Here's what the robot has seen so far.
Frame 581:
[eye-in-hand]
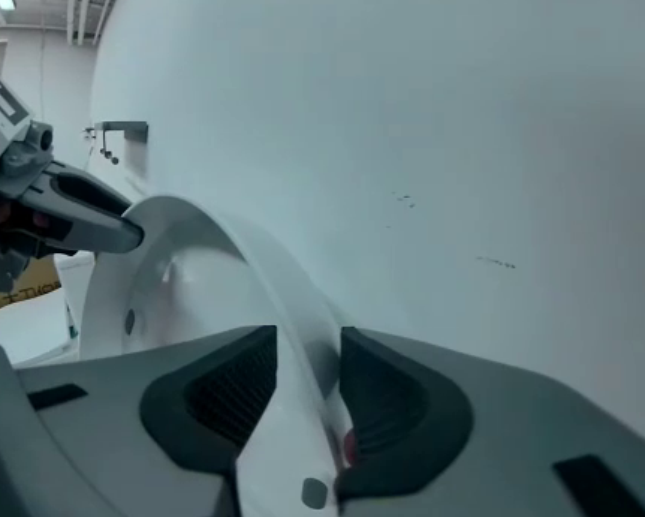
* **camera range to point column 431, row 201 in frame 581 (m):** 0.132
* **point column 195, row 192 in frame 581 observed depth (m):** 0.291
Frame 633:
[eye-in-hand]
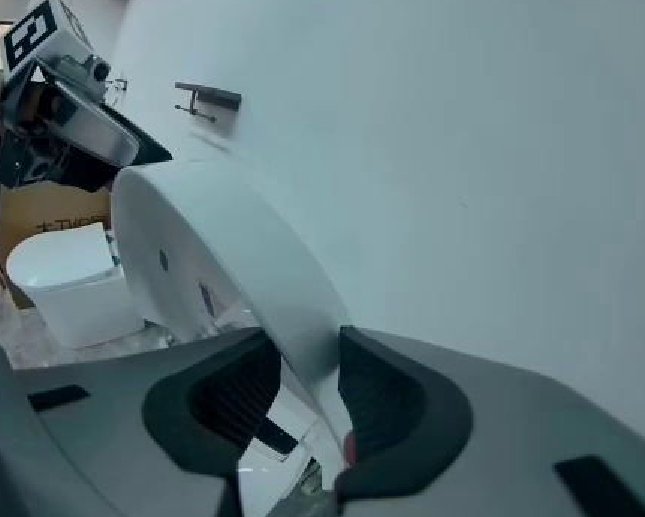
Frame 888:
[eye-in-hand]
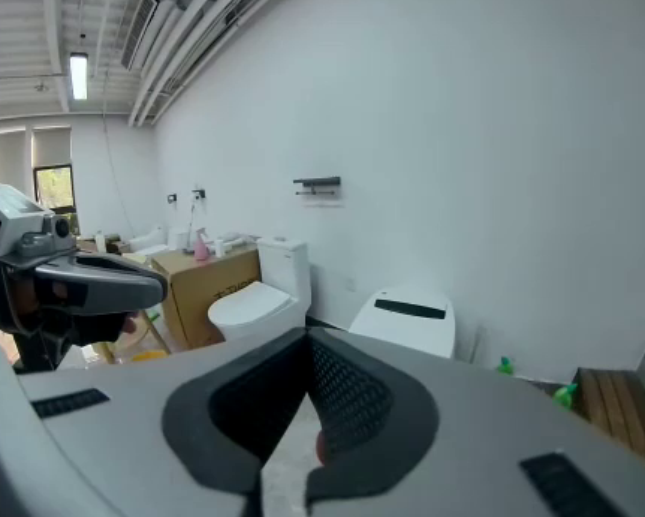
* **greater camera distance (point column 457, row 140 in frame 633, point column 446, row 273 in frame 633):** point column 446, row 273 in frame 633
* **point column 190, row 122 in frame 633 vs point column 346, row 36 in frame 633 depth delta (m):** 0.351
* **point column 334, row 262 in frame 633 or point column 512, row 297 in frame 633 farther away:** point column 334, row 262 in frame 633
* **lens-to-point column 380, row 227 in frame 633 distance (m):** 0.423
